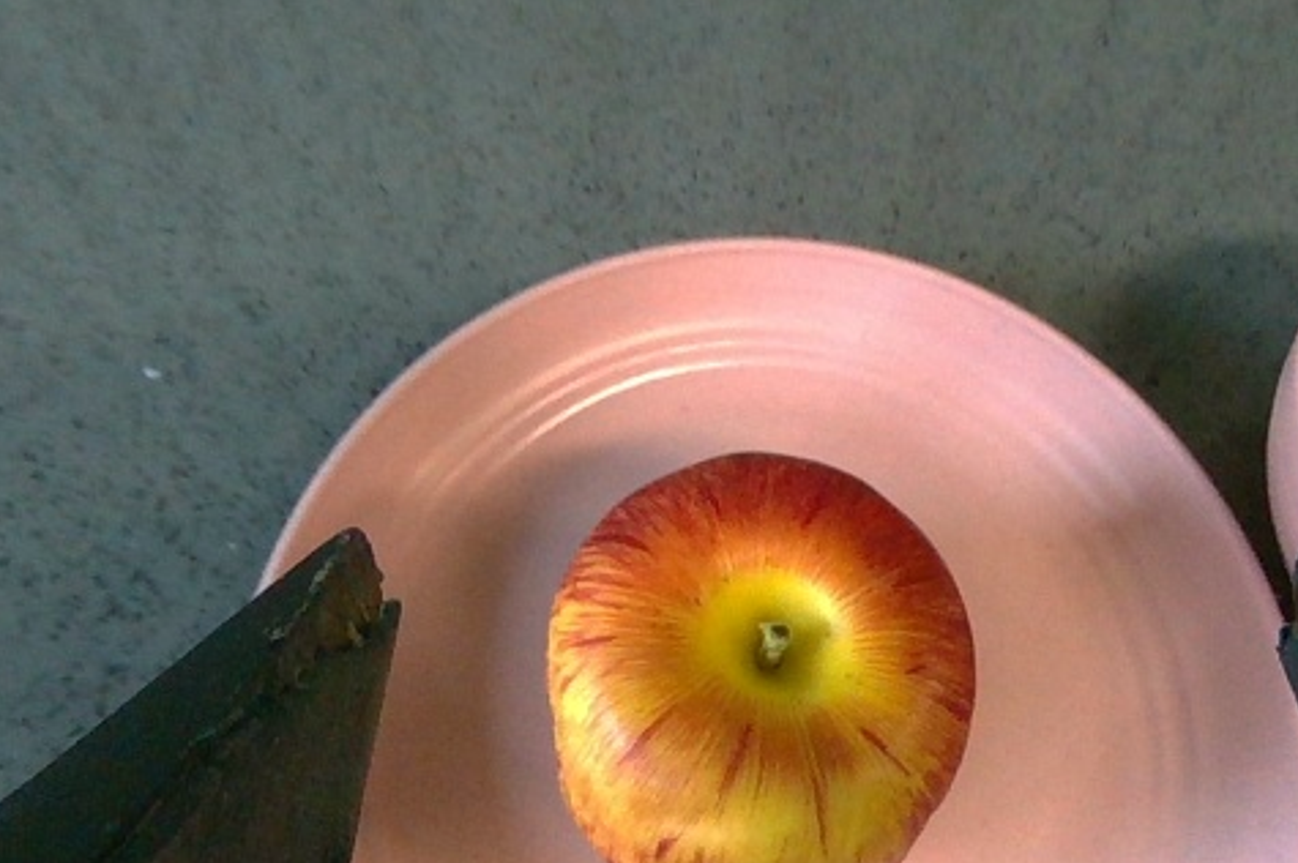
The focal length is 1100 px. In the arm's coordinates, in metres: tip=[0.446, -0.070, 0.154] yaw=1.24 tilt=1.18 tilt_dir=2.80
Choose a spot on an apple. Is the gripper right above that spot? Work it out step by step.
Apple: pixel (761, 656)
Spot straight below the gripper: (762, 746)
Error right in the image ≈ 0.001 m
Error up in the image ≈ 0.014 m
Image right, in the arm's axes = (cos(yaw), sin(yaw)) = (cos(1.24), sin(1.24)) = (0.325, 0.946)
Image up, in the arm's axes = (-sin(yaw), cos(yaw)) = (-0.946, 0.325)
Move = error right × image right + error up × image up = 0.001 × (0.325, 0.946) + 0.014 × (-0.946, 0.325) = (-0.013, 0.005) m
Target = tip + move = (0.446, -0.070) + (-0.013, 0.005) = (0.433, -0.065) m
Length of the move = √((-0.013)² + 0.005²) = 0.014 m
Lined up (within 0.02 m)? 0.014 < 0.02, so yes
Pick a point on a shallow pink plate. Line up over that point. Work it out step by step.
Shallow pink plate: pixel (1132, 807)
Spot straight below the gripper: (762, 746)
Error right in the image ≈ 0.077 m
Error up in the image ≈ 0.007 m (measured in the arm's xy plane; from this camera angle, the point appears below the landing spot)
Image right, in the arm's axes = (cos(yaw), sin(yaw)) = (cos(1.24), sin(1.24)) = (0.325, 0.946)
Image up, in the arm's axes = (-sin(yaw), cos(yaw)) = (-0.946, 0.325)
Move = error right × image right + error up × image up = 0.077 × (0.325, 0.946) + 0.007 × (-0.946, 0.325) = (0.018, 0.075) m
Target = tip + move = (0.446, -0.070) + (0.018, 0.075) = (0.464, 0.005) m
Length of the move = √(0.018² + 0.075²) = 0.077 m
Lined up before the move (within 0.02 m)? 0.077 ≥ 0.02, so no
